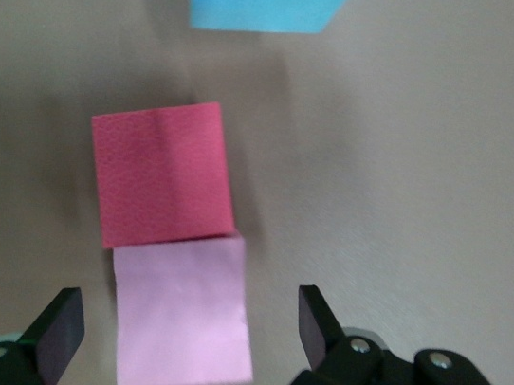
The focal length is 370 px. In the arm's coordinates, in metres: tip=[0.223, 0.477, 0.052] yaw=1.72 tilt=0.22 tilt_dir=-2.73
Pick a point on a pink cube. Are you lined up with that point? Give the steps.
Pink cube: at (181, 308)
Spot straight below the gripper: (191, 292)
Offset right in the picture ≈ -0.004 m
Offset up in the picture ≈ -0.006 m
Picture right, in the arm's axes = (cos(yaw), sin(yaw)) = (cos(1.72), sin(1.72)) = (-0.149, 0.989)
Picture up, in the arm's axes = (-sin(yaw), cos(yaw)) = (-0.989, -0.149)
Move = offset right × picture right + offset up × picture up = -0.004 × (-0.149, 0.989) + (-0.006) × (-0.989, -0.149) = (0.007, -0.003) m
Target = tip + move = (0.223, 0.477) + (0.007, -0.003) = (0.230, 0.474) m
Length of the move = √(0.007² + (-0.003)²) = 0.008 m
Lined up (within 0.02 m)? 0.008 < 0.02, so yes
